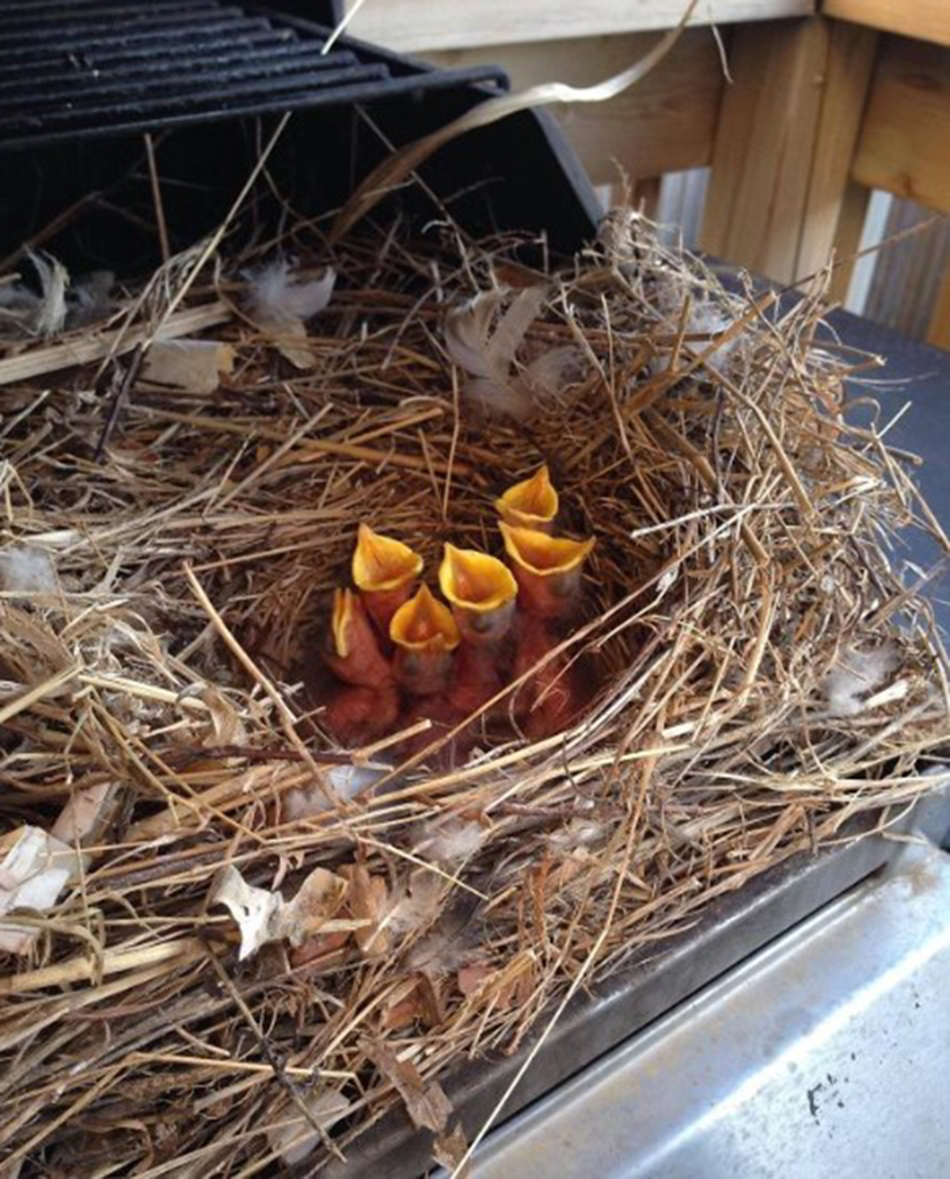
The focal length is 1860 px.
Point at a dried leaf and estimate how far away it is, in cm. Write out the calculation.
Location: (280, 912)
Endpoints: (209, 902), (358, 923)
Size in the image = √((358 - 209)² + (923 - 902)²) = 150 px
True size ≈ 4.0 cm
Depth = focal length × true size / size in the image = 1860 × 4.0 / 150 = 49.6 cm
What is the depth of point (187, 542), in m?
0.654
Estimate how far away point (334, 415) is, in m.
0.708
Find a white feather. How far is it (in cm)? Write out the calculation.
Location: (493, 350)
Endpoints: (493, 292), (494, 413)
Size in the image = √((494 - 493)² + (413 - 292)²) = 121 px
True size ≈ 4.4 cm
Depth = focal length × true size / size in the image = 1860 × 4.4 / 121 = 67.6 cm
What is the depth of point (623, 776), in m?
0.534
